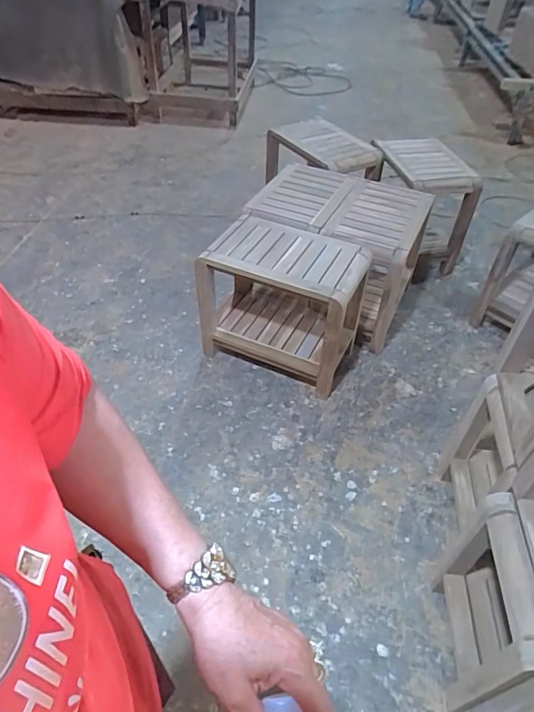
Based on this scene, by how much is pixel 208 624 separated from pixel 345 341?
54.23 inches

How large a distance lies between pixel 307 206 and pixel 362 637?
4.552 feet

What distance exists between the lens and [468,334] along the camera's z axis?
1.899m

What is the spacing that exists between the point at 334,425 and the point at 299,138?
1.387m

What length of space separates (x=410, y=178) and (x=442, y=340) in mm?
725

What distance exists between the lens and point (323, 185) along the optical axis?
182.9cm

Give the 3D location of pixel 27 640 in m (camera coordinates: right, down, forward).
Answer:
(-0.097, 0.114, 0.191)

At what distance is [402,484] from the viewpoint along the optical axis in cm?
144.6

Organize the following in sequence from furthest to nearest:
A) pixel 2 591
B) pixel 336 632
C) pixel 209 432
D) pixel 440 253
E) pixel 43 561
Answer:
1. pixel 440 253
2. pixel 209 432
3. pixel 336 632
4. pixel 43 561
5. pixel 2 591

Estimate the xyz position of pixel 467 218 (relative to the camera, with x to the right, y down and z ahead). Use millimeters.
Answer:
(836, -573, 1979)

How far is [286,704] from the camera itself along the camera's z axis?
35.4 cm

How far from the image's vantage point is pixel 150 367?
1768 millimetres

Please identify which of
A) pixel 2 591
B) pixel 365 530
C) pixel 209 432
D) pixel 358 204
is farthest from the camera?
pixel 358 204

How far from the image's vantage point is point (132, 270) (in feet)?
7.289

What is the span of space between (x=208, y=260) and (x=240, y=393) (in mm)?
470

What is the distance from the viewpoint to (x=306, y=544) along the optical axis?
1306mm

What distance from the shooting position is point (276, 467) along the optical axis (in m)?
1.469

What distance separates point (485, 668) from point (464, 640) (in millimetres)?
133

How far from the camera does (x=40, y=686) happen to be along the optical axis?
19.1cm

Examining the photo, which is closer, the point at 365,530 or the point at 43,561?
the point at 43,561

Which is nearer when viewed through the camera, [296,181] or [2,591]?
[2,591]

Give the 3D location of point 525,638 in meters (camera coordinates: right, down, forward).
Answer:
(0.426, 0.466, 0.780)

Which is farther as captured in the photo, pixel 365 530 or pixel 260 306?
pixel 260 306
